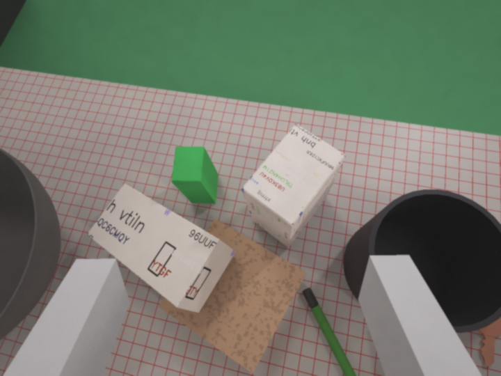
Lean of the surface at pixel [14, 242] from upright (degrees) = 90
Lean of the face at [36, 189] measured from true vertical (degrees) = 5
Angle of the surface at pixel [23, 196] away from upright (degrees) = 39
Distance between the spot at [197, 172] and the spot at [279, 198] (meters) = 0.070
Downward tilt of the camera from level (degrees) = 71
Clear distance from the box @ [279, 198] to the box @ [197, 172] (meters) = 0.036
